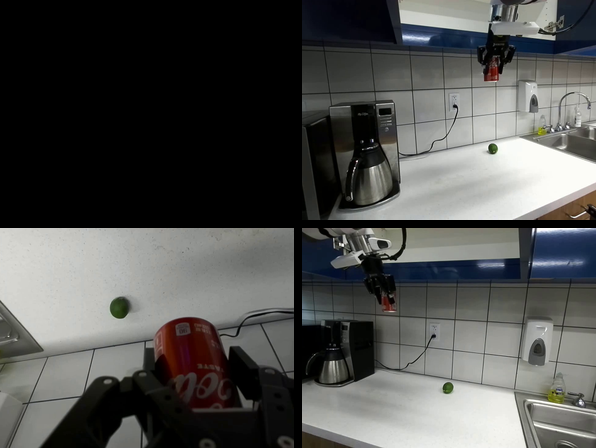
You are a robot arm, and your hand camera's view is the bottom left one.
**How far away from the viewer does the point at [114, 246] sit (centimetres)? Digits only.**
57.4

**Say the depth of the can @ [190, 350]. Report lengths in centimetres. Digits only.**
14.8

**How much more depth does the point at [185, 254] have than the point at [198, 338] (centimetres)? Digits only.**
43.0

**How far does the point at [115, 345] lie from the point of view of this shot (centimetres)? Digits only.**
85.1

